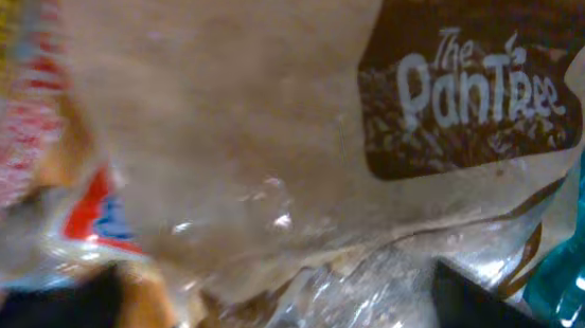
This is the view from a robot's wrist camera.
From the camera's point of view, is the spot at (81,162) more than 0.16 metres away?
no
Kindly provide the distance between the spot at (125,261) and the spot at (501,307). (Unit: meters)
0.089 metres
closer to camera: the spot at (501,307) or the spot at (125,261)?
the spot at (501,307)
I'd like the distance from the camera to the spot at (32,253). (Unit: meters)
0.084 metres
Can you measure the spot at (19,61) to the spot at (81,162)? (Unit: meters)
0.025 metres
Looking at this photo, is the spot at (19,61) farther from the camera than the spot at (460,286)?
no
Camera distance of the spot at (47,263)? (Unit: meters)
0.087 metres
